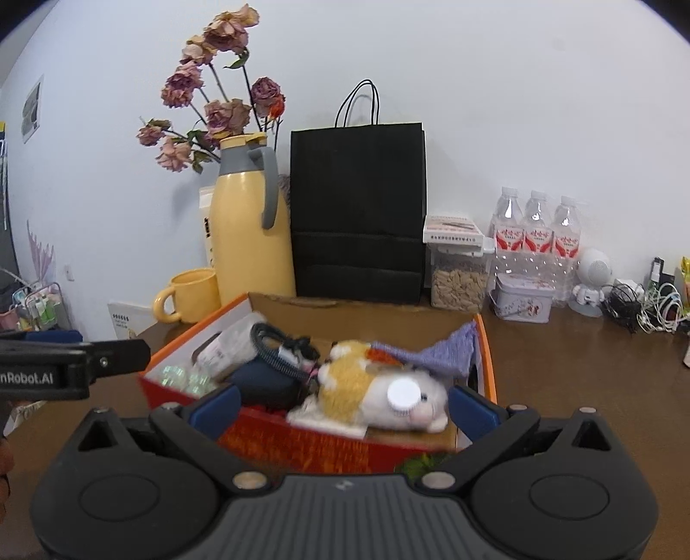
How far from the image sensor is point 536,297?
1.583 ft

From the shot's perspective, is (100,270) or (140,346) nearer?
(140,346)

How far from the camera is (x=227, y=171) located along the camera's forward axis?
452 mm

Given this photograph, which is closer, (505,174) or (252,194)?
(252,194)

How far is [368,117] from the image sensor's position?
1.866ft

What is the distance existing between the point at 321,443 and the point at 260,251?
1.142 ft

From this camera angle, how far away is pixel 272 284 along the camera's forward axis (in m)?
0.515

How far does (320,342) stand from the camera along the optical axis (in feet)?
1.489

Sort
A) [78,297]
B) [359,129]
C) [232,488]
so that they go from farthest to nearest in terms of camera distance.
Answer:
[78,297]
[359,129]
[232,488]

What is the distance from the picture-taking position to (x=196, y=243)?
0.820 metres

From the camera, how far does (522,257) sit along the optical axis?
21.27 inches

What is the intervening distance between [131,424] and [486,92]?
2.294 feet

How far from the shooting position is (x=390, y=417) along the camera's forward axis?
0.857ft

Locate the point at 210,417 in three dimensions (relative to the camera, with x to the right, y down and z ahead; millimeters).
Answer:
(-48, 38, 103)

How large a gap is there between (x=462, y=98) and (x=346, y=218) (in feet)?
1.124

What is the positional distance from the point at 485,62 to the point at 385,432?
26.39 inches

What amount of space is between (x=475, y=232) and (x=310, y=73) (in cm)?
49.2

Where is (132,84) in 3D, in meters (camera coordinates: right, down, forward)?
(-0.695, -0.736, 0.666)

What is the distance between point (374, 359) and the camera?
0.982 ft

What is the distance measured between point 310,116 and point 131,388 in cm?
61.7

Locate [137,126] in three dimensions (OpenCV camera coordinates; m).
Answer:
(-0.653, -0.578, 0.724)

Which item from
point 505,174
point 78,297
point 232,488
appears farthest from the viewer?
point 78,297

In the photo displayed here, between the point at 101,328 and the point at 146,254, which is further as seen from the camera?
the point at 101,328
